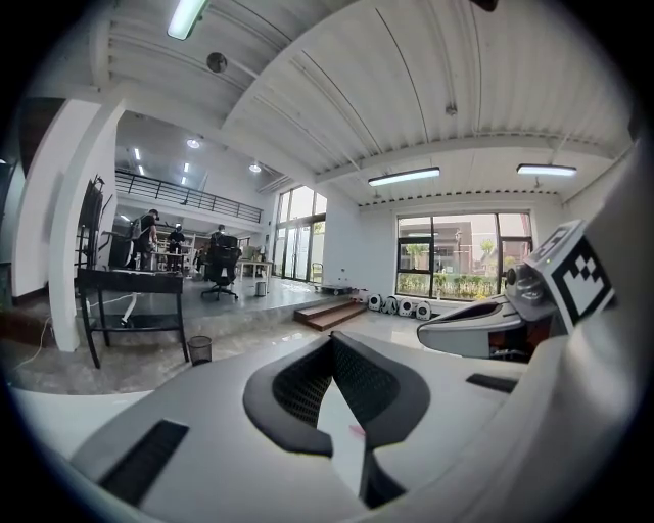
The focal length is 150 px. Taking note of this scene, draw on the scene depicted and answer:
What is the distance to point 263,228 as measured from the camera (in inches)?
243.44

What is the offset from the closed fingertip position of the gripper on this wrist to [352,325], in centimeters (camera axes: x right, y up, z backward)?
(39.5, -105.9, -238.8)

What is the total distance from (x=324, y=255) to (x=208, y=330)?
137.37 inches

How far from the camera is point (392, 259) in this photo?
3.507 m

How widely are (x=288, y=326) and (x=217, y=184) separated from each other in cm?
566.4

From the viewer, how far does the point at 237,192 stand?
5.291 m

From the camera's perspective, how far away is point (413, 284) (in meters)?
3.418

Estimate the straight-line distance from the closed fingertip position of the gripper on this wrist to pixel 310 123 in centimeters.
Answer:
214.6

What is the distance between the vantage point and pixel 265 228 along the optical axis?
6.123m

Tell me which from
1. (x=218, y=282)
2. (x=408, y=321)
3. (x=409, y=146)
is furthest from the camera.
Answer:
(x=408, y=321)

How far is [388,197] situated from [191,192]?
6336 millimetres

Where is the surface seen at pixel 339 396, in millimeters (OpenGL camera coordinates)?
(85, -1024, -931)

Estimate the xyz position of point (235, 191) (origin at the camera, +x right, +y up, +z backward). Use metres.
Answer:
(-3.617, 2.685, -5.213)

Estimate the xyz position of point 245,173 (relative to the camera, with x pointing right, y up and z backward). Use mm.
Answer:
(-3332, 3525, -5327)

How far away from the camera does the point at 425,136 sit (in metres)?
1.411

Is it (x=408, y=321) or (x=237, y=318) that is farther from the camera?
(x=408, y=321)

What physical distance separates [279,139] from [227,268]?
81.61 inches

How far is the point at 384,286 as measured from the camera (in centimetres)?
356.4

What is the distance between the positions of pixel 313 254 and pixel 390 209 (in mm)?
2757

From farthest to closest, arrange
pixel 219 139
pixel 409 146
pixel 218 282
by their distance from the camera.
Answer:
pixel 218 282, pixel 409 146, pixel 219 139

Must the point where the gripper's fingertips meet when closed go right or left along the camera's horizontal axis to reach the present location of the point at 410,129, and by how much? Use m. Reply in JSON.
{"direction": "right", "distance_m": 0.955}

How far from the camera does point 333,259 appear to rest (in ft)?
14.398

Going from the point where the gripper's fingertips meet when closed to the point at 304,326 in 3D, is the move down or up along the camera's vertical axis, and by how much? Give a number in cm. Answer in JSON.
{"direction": "down", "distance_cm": 99.6}

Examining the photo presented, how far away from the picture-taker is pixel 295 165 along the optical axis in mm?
2238

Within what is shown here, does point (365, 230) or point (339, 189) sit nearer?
point (339, 189)

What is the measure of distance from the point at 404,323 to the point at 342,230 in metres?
2.824

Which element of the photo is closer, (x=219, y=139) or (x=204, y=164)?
(x=219, y=139)
